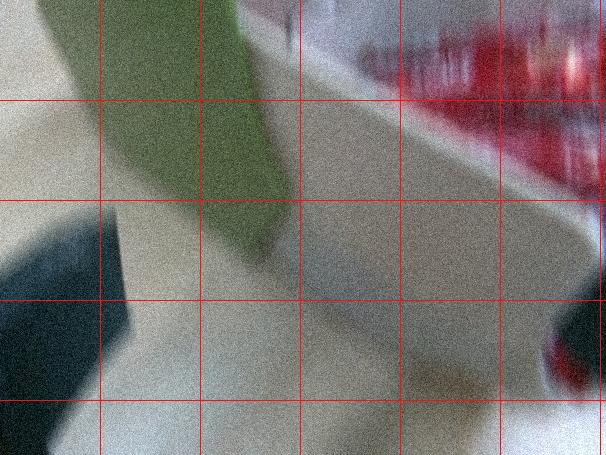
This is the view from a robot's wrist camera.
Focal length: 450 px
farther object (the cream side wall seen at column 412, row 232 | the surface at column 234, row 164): the surface at column 234, row 164
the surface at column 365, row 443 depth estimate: 6.2 in
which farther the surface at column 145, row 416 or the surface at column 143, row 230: the surface at column 143, row 230
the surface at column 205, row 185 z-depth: 6.9 in
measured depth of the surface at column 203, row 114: 5.5 in
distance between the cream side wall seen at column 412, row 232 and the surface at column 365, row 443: 3.8 in
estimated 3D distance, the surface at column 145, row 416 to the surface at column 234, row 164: 3.9 in
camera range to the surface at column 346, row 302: 6.5 in
